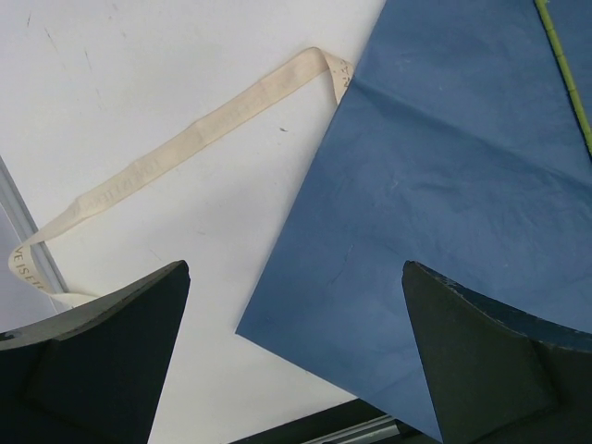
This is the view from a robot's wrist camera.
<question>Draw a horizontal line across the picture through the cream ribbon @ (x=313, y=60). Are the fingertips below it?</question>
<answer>yes</answer>
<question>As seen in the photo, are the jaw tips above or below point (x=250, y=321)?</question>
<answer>above</answer>
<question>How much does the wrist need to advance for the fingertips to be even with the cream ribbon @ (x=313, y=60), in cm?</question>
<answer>23.4 centimetres</answer>
